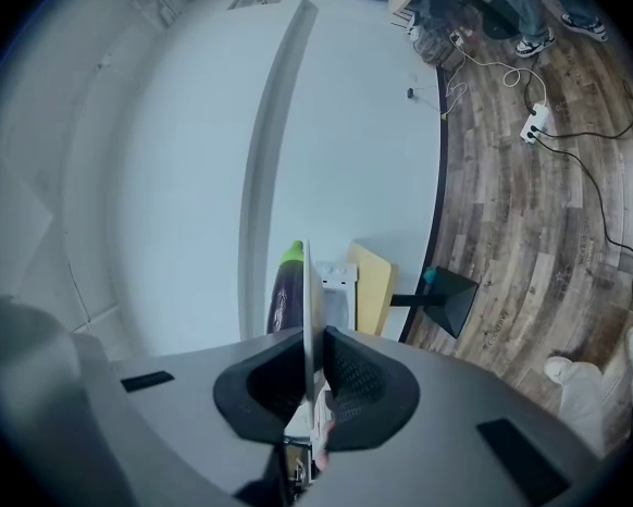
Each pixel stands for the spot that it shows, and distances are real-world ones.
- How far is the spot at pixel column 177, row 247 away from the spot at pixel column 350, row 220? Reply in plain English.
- The segment joining the spot at pixel column 177, row 247 and the spot at pixel column 350, row 220 has a length of 128.9 cm.
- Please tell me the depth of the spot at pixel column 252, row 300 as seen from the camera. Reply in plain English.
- The distance between the camera and the spot at pixel column 252, row 300 comes out to 127.8 cm.
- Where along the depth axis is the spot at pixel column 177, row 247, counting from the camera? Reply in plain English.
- From the look of it, the spot at pixel column 177, row 247 is 100.3 cm from the camera.
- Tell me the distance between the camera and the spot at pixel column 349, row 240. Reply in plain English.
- From where the picture was taken, the spot at pixel column 349, row 240 is about 118.7 cm away.
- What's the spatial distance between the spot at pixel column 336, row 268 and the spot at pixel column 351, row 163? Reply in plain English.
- The vector from the spot at pixel column 336, row 268 to the spot at pixel column 351, row 163 has a length of 75.5 cm.
